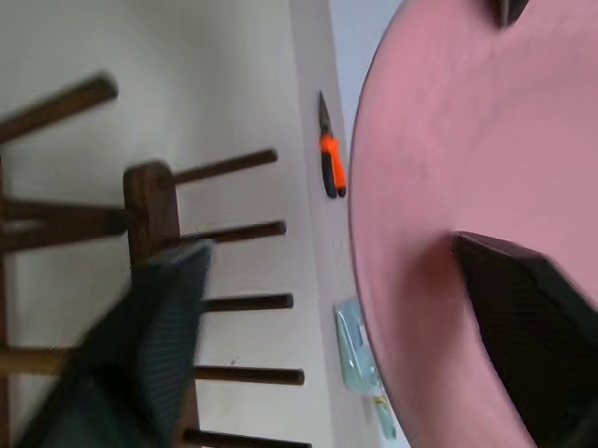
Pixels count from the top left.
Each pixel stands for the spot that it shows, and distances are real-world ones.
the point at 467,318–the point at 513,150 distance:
60 millimeters
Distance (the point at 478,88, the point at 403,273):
77 millimeters
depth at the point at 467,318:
107 millimeters
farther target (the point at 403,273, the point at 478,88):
The point at 478,88
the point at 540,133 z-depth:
128 millimeters
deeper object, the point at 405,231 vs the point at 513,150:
The point at 513,150
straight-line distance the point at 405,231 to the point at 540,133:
70 millimeters
